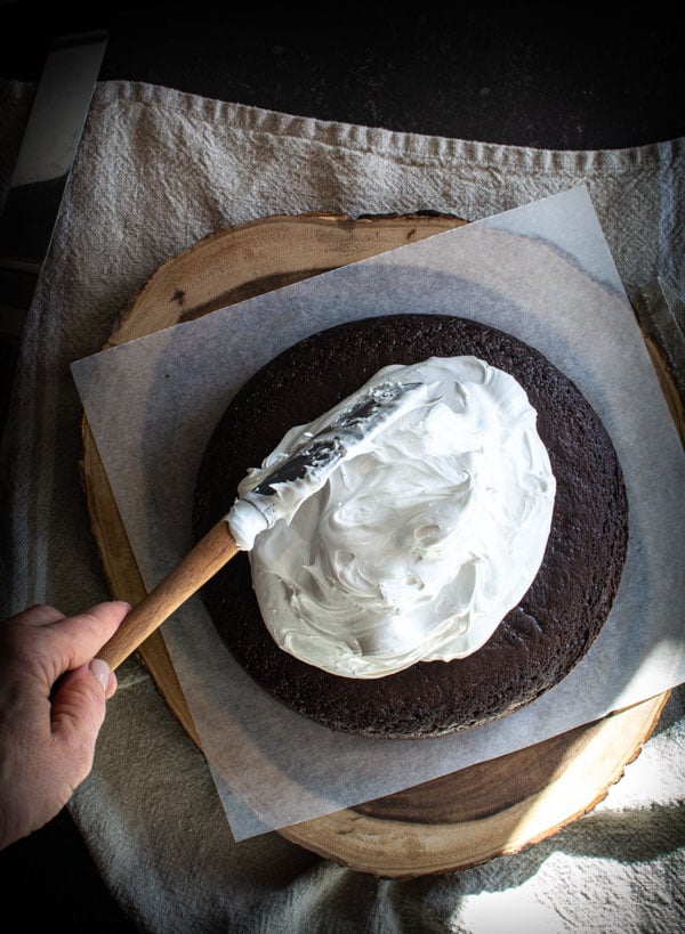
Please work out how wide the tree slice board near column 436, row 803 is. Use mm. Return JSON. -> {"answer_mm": 328}
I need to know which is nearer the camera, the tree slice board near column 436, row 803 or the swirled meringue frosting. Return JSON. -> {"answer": "swirled meringue frosting"}
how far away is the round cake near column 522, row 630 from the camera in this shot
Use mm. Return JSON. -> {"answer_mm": 590}
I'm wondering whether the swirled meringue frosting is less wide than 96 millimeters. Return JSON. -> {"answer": false}
